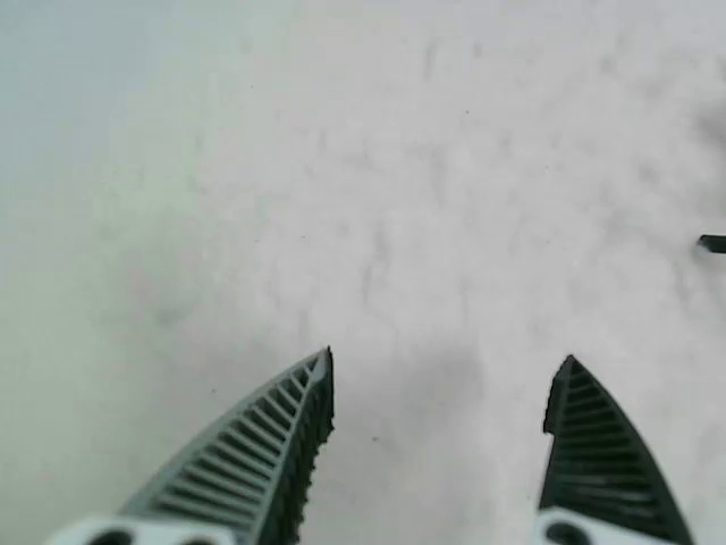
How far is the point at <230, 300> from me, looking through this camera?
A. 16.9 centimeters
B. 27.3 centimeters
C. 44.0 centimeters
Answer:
A. 16.9 centimeters
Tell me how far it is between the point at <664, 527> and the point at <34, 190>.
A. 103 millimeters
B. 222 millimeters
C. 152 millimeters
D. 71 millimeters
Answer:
B. 222 millimeters
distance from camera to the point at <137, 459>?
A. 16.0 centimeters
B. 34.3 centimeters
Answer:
A. 16.0 centimeters
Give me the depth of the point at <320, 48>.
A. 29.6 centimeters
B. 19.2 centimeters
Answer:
B. 19.2 centimeters
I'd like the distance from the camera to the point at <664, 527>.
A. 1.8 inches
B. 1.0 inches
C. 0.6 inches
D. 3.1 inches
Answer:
D. 3.1 inches
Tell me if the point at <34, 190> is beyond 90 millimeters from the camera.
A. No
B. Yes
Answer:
B. Yes
